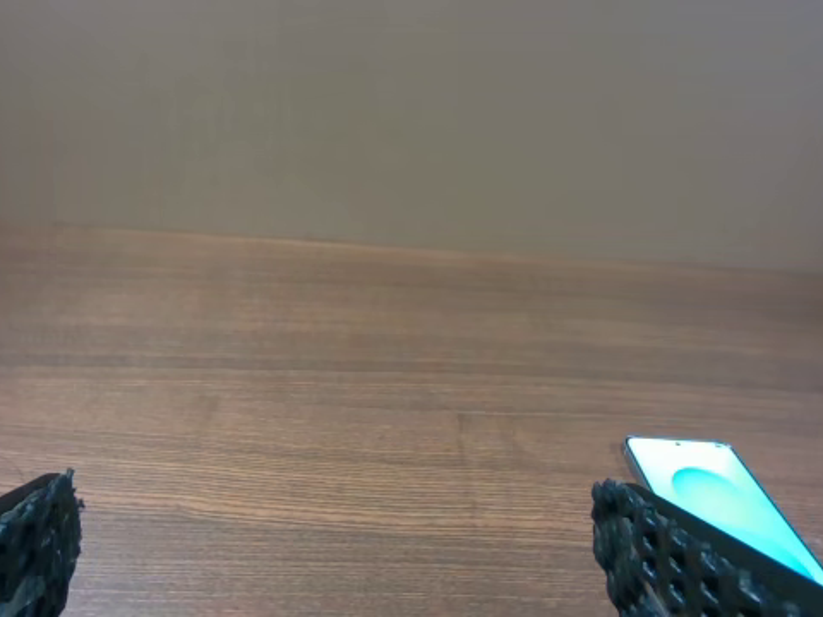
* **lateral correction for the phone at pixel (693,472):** Right: 21.2 centimetres
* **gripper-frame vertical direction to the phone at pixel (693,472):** Down
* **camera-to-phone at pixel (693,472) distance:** 33.8 centimetres
